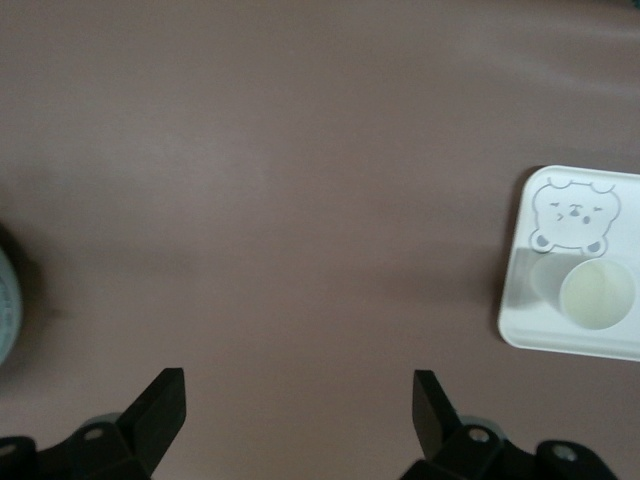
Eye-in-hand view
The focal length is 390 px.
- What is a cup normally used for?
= It is normally used for holding drinks.
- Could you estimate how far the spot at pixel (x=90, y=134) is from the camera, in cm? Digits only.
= 45.9
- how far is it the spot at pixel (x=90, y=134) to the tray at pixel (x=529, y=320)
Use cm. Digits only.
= 57.7
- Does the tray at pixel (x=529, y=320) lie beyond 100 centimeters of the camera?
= no
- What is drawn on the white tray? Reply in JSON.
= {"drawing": "cartoon bear"}
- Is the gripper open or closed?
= It's open.
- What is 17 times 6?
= 17 times 6 is 102.
